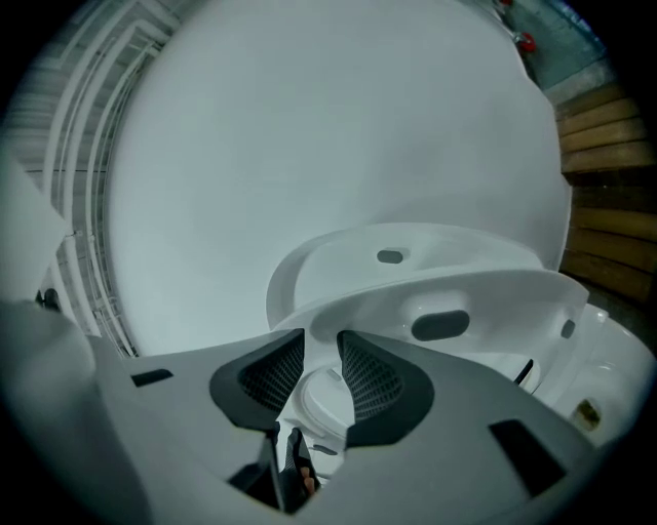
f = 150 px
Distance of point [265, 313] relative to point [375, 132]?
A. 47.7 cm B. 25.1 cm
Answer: A. 47.7 cm
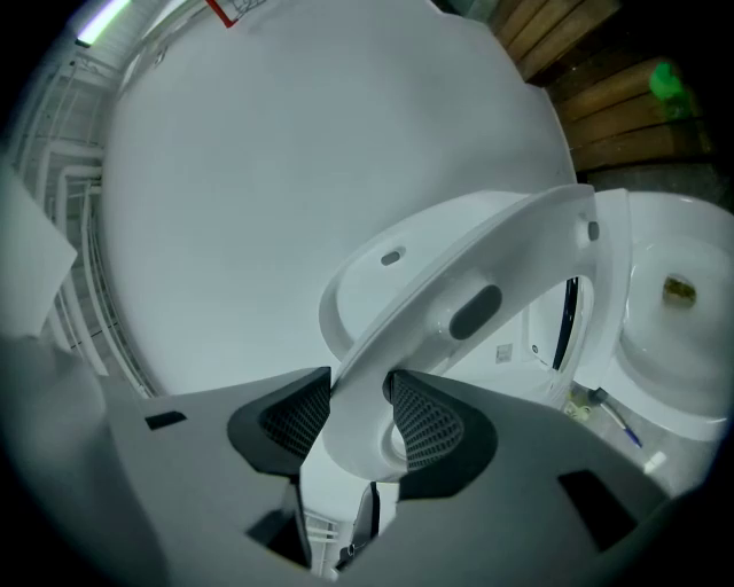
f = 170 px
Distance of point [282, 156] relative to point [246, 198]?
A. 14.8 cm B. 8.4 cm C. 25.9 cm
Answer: A. 14.8 cm
